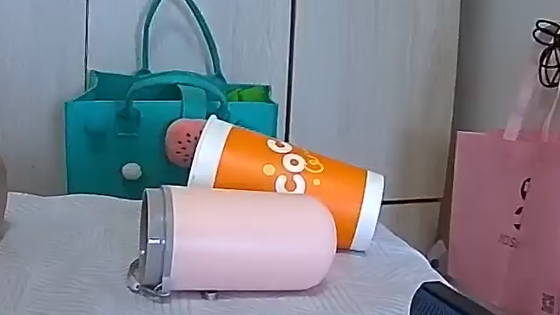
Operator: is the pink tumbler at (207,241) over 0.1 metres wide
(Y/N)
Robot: N
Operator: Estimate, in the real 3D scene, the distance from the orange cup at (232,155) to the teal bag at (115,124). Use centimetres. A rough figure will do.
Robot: 45 centimetres
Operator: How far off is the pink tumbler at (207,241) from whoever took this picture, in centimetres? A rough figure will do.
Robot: 36 centimetres
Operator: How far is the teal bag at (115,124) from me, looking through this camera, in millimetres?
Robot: 883 millimetres
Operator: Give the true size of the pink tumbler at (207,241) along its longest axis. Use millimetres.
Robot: 117 millimetres
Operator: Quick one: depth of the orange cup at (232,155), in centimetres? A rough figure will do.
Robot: 46 centimetres
